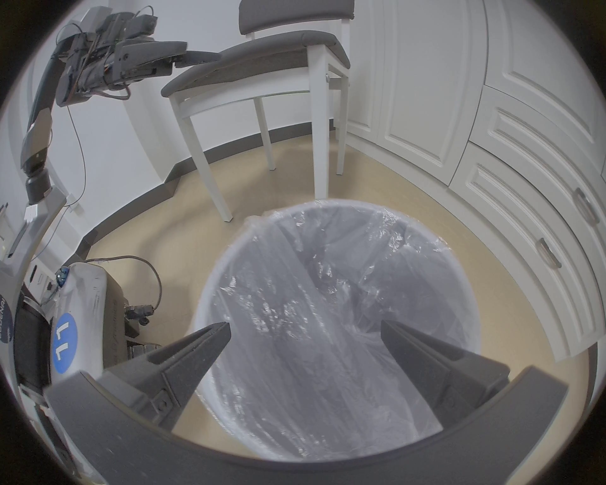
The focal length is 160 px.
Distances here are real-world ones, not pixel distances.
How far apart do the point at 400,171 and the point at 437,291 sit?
2.338 ft

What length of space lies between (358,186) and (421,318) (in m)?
0.58

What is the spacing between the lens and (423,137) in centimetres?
45.0

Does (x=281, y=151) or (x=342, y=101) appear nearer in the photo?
(x=342, y=101)

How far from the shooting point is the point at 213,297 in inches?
4.70

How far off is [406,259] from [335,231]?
0.08 metres

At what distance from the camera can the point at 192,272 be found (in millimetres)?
420

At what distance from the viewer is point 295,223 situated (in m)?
0.17

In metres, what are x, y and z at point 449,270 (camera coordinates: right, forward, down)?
(0.133, 0.116, 0.025)

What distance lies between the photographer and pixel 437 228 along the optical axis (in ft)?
1.46

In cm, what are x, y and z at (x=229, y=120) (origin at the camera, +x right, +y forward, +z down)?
(-46.1, 82.8, -77.6)

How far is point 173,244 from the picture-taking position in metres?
0.50

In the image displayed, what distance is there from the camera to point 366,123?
26.41 inches

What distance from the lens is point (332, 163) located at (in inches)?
29.68

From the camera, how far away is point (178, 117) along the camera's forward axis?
268 millimetres

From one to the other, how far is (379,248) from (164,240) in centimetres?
72.1

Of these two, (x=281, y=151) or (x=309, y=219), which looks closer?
(x=309, y=219)

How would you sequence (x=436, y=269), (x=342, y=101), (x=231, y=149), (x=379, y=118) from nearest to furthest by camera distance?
(x=436, y=269) → (x=342, y=101) → (x=379, y=118) → (x=231, y=149)

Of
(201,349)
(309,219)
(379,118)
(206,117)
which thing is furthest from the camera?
(206,117)

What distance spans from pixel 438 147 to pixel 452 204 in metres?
0.21

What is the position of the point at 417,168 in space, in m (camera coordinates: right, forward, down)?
(0.468, 0.547, -0.306)

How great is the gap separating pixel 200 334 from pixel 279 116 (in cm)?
126.4

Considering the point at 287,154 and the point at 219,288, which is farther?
the point at 287,154
